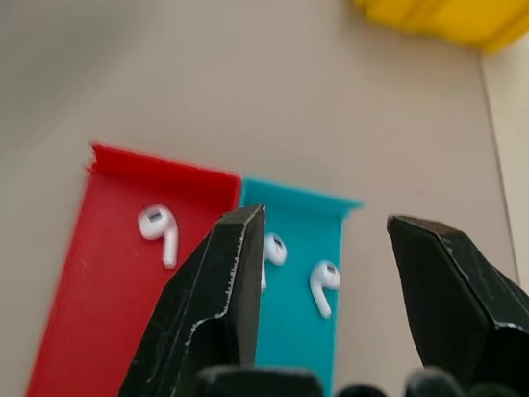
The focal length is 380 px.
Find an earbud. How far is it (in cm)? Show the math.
Position in the image: (157, 222)
Edge pixels: (148, 207), (175, 262)
Size in the image = sqrt((175 - 148)^2 + (262 - 207)^2) = 61 px
Physical size: about 3.1 cm
Depth = focal length * physical size / size in the image = 380 * 3.1 / 61 = 19.3 cm
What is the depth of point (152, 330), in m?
0.060
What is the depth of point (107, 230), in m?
0.190
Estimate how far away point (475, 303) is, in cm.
6.4
